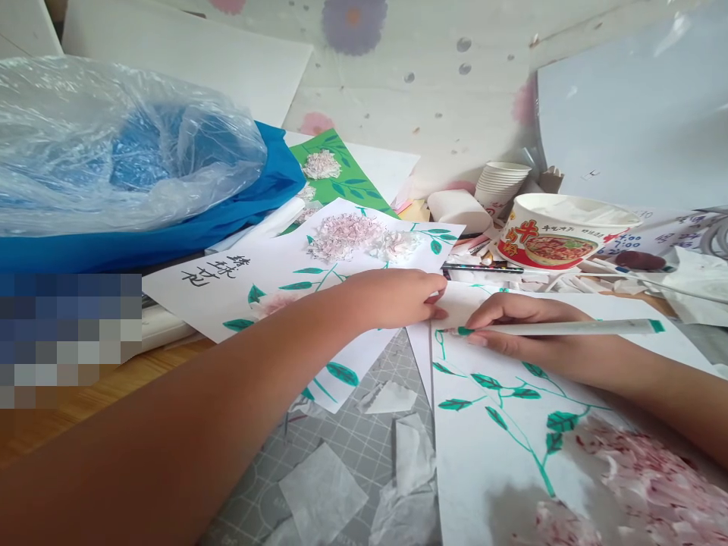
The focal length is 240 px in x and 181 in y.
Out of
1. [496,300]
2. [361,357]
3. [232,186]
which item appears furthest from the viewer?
[232,186]

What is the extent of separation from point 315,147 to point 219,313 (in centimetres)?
41.9

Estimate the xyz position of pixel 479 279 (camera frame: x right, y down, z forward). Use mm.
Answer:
(140, 10, 282)

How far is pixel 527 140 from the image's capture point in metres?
0.358

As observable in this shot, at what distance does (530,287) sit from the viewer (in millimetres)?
264

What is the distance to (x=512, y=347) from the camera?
152 millimetres

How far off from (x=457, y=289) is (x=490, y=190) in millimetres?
279

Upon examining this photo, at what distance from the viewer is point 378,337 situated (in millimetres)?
208

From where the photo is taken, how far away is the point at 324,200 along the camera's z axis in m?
0.396

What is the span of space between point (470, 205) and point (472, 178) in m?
0.118

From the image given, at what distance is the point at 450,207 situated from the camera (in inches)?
14.79

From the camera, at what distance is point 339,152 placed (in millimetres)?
417

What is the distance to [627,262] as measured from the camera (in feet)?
1.015

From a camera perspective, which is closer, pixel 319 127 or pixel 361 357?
pixel 361 357

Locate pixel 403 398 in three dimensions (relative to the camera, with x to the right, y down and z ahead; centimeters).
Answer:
(2.7, 11.3, 16.2)

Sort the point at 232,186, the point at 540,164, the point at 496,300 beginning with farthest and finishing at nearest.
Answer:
1. the point at 540,164
2. the point at 232,186
3. the point at 496,300

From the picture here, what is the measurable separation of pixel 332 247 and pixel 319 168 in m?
0.238

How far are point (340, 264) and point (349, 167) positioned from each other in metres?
0.267

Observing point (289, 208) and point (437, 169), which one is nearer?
point (289, 208)

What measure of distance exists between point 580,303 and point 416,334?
6.72 inches

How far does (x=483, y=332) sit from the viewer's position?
0.537ft

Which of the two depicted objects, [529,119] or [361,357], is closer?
[361,357]

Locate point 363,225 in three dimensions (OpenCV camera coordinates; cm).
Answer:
(-0.1, -8.5, 31.7)
